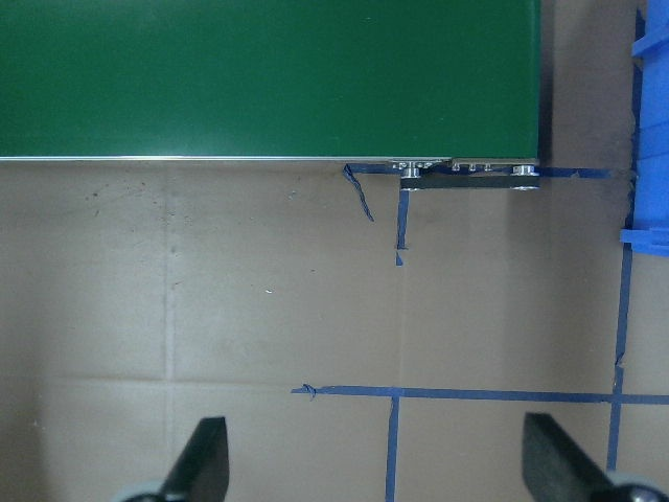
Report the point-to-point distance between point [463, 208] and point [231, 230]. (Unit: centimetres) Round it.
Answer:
25 centimeters
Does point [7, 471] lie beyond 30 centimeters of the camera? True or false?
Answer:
True
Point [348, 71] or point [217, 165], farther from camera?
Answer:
Point [217, 165]
